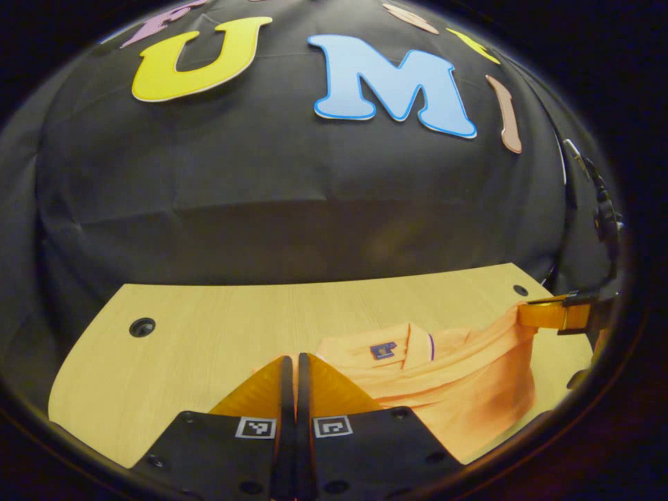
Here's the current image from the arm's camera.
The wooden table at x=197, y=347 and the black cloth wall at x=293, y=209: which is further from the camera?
The black cloth wall.
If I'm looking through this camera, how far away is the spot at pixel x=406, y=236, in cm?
46.4 cm.
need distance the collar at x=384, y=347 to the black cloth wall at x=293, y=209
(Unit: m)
0.306 m.
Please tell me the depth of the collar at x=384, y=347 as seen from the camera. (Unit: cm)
30.2 cm.
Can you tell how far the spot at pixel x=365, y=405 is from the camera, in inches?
3.4 in.
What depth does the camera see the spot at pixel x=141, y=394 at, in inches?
6.0 in.
